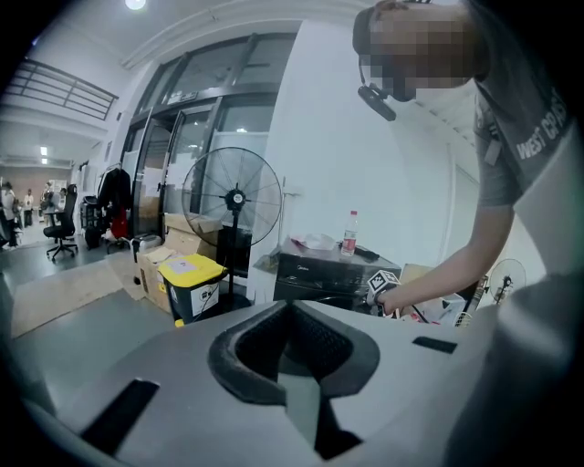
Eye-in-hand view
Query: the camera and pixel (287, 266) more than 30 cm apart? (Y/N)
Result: Y.
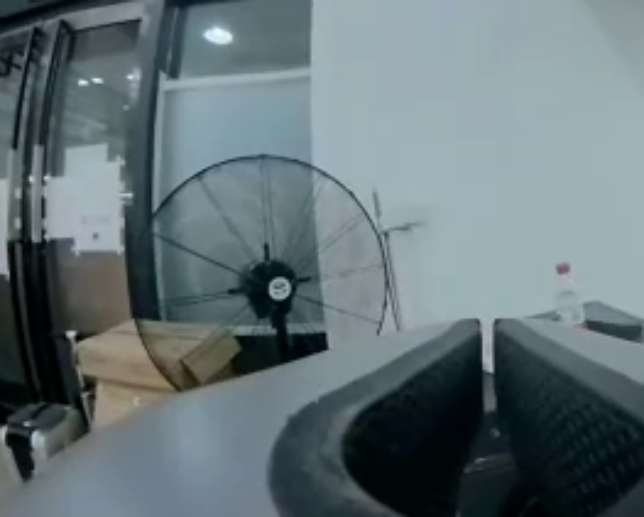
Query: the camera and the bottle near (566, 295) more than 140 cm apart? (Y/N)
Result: N.
